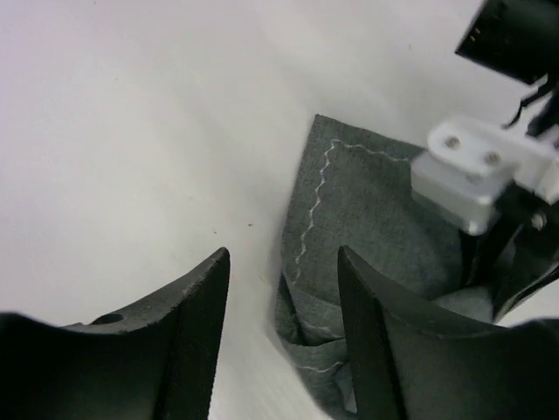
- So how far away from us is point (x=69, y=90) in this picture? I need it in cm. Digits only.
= 30.5
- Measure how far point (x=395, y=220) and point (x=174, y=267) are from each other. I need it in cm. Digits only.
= 18.9
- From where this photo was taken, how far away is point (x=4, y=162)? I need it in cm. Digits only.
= 27.2
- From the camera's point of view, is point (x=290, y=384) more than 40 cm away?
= No
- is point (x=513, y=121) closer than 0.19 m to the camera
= No
